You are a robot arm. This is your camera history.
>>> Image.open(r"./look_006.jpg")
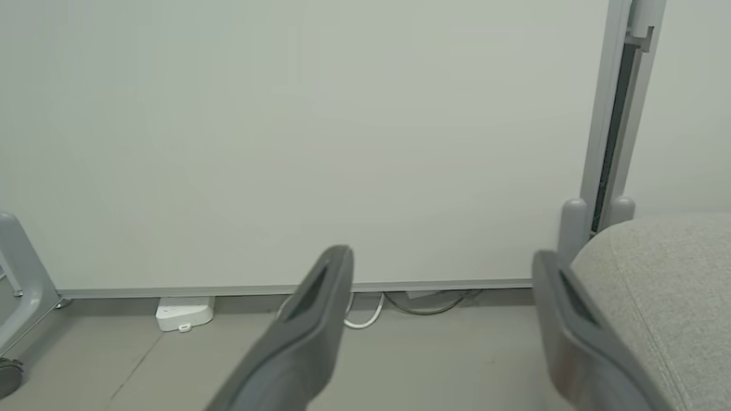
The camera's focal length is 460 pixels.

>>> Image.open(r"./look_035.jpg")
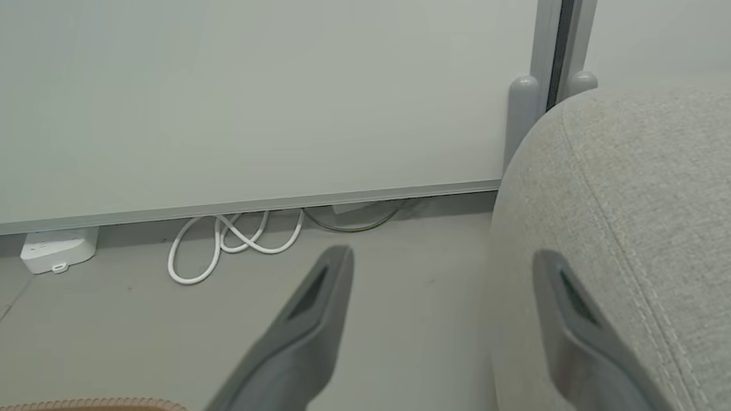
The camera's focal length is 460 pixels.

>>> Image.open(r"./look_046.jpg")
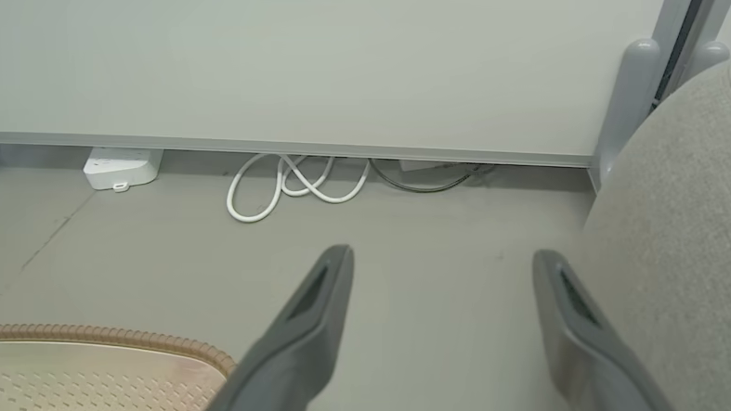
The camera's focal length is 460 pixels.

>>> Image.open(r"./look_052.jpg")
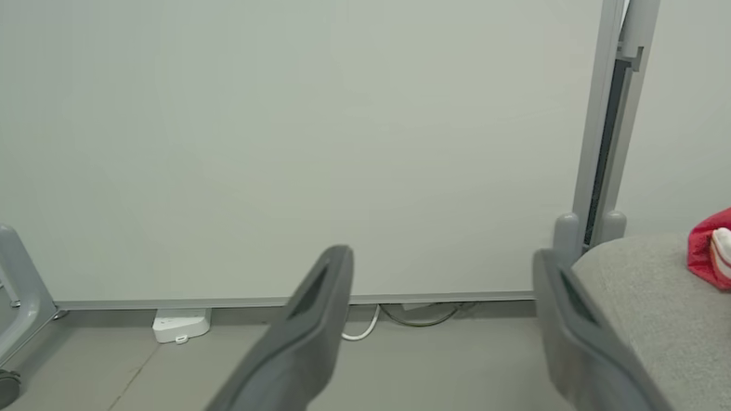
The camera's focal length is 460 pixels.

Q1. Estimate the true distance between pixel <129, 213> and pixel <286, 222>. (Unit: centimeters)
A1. 25 centimeters

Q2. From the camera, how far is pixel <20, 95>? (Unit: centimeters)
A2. 73 centimeters

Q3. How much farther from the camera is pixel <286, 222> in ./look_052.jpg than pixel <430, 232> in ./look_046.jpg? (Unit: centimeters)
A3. 16 centimeters

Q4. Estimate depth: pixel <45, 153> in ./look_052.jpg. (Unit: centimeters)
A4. 77 centimeters

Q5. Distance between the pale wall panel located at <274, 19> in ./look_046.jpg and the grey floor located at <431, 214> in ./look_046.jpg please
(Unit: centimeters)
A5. 31 centimeters

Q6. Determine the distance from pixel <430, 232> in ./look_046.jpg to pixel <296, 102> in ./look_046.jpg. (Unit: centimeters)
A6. 24 centimeters

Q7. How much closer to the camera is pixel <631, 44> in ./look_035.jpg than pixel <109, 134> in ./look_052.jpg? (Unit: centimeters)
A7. 21 centimeters

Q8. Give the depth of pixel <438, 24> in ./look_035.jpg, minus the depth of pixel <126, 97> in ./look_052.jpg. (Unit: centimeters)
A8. -18 centimeters

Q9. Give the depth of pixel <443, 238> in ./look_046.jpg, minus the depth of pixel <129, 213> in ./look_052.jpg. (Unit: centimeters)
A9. -20 centimeters

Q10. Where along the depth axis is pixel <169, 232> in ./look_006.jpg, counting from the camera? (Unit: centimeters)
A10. 82 centimeters

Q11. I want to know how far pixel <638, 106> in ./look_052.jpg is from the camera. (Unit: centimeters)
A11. 61 centimeters

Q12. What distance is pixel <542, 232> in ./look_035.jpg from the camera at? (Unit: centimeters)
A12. 26 centimeters

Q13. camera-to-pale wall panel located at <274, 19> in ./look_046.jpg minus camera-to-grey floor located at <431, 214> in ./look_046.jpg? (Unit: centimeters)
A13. -10 centimeters

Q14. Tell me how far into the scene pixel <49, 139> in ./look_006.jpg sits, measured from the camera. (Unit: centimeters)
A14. 76 centimeters

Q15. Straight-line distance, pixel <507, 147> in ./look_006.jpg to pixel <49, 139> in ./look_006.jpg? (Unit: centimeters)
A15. 69 centimeters

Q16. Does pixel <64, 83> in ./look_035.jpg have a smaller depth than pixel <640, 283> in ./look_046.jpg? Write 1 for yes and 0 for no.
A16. 0

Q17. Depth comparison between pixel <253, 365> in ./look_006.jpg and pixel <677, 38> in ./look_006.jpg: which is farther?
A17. pixel <677, 38> in ./look_006.jpg

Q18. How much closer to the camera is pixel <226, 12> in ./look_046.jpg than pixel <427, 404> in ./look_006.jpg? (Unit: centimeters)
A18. 11 centimeters

